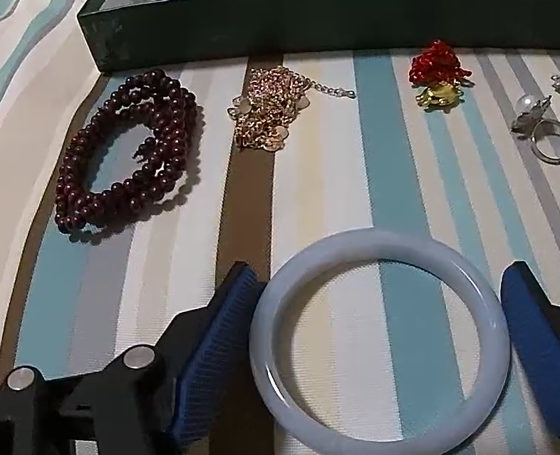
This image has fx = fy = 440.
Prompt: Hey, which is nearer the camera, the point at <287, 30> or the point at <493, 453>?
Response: the point at <493, 453>

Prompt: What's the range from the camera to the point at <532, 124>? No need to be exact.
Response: 150 mm

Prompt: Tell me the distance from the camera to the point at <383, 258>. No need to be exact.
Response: 132 mm

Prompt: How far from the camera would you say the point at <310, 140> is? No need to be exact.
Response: 164 mm

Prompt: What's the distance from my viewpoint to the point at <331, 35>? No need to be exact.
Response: 188 mm

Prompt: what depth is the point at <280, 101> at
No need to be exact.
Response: 175 mm

